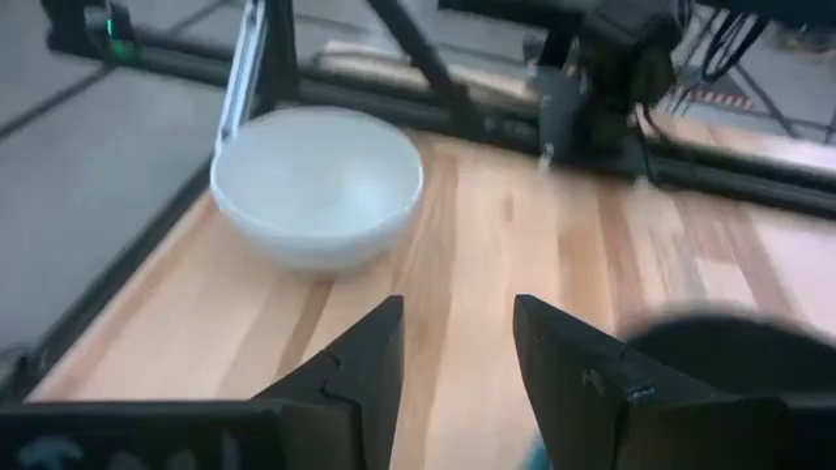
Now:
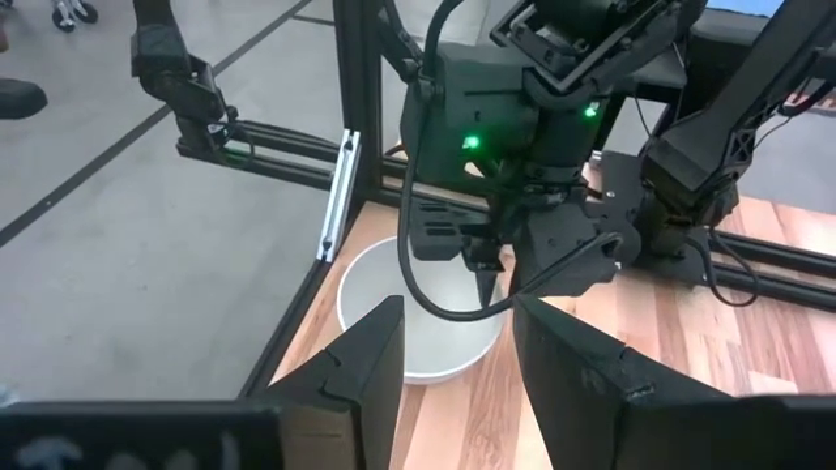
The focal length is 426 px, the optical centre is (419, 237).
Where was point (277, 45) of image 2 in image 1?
[205, 28]
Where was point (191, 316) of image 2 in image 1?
hidden
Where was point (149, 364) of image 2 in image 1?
hidden
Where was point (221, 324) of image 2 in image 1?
hidden
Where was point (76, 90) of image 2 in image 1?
out of view
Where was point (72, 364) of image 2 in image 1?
out of view
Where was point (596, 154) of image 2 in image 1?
[532, 71]
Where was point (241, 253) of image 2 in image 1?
hidden
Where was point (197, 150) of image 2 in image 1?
[67, 44]
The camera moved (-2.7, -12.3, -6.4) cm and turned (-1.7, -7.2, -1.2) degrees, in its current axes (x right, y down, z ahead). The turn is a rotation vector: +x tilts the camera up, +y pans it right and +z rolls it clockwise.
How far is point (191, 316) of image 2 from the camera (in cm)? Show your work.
Same point in image 1: hidden, so can't triangulate
Depth by eye: about 135.6 cm
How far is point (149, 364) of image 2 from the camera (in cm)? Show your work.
Same point in image 1: hidden, so can't triangulate
Depth by eye: about 124.7 cm
